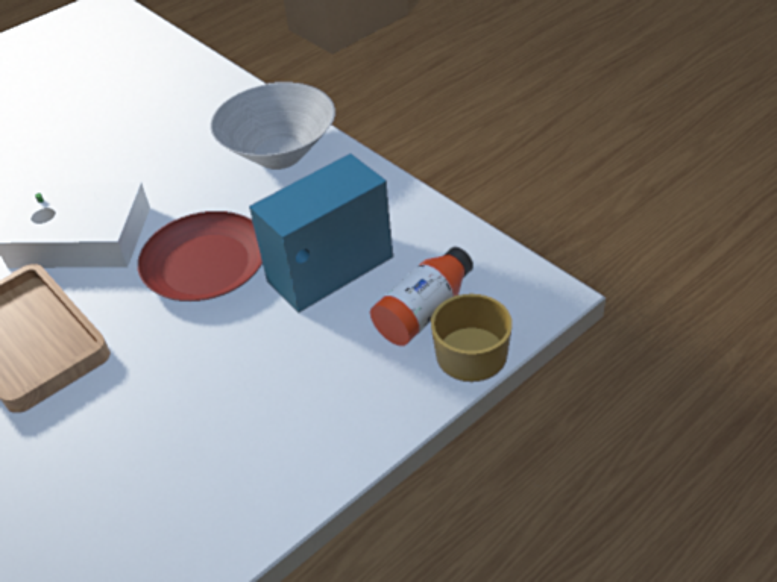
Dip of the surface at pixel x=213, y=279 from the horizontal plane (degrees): 0
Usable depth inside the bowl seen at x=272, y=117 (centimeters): 4.8
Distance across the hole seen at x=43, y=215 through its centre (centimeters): 2.6
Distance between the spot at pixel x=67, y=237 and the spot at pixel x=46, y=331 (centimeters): 10.5
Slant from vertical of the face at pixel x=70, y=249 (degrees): 2
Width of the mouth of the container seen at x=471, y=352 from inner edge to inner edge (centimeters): 6.4
